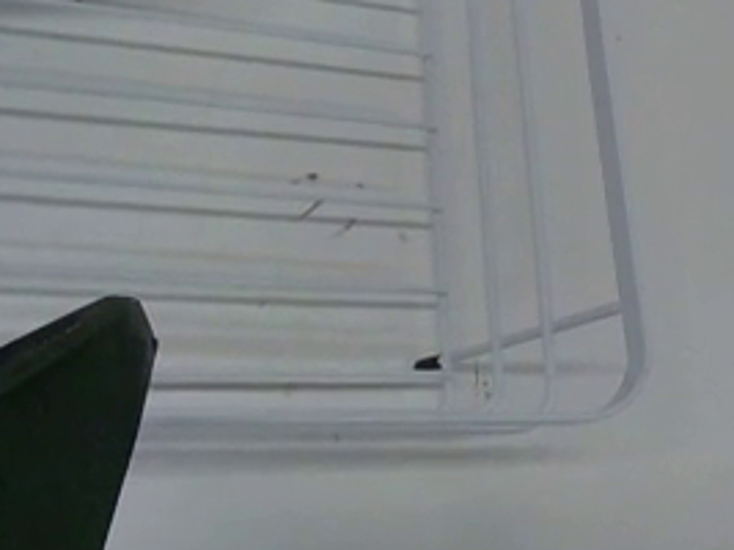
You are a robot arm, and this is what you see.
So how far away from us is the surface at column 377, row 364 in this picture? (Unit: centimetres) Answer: 38.5 centimeters
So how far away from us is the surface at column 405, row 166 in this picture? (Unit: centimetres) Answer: 40.9 centimeters
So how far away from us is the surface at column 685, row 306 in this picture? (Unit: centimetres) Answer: 43.5 centimeters
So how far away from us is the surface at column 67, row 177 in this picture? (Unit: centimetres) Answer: 36.5 centimeters
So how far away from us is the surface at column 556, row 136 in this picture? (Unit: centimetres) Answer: 43.5 centimeters
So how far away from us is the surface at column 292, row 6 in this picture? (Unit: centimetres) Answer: 41.1 centimeters
